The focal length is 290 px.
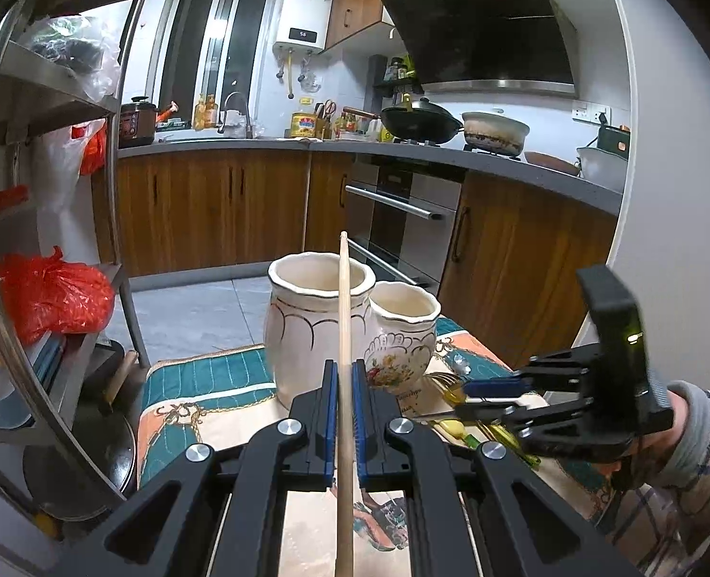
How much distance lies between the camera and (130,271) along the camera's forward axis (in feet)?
4.074

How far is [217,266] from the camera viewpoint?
1510 millimetres

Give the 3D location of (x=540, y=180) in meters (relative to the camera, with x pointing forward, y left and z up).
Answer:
(0.476, -0.374, 0.219)

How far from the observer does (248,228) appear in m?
1.503

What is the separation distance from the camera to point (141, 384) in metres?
0.666

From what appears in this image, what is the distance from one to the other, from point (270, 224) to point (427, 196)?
1018 millimetres

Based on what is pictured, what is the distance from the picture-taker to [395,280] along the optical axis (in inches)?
38.81

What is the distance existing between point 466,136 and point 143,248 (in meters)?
1.563

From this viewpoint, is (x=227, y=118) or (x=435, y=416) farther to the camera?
(x=227, y=118)

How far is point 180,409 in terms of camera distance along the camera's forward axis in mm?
223

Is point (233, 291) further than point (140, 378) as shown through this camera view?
Yes

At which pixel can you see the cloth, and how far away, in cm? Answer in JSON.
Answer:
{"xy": [193, 392], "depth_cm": 24.5}

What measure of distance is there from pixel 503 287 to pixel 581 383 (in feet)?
1.594

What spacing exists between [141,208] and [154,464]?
1447 mm

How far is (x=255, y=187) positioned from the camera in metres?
1.423

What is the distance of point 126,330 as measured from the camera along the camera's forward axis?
1.029 metres

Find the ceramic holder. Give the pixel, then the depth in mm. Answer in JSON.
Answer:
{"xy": [306, 336], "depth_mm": 207}

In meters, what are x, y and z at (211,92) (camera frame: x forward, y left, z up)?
(1.548, 0.983, 1.394)

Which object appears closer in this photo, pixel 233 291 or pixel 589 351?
pixel 589 351
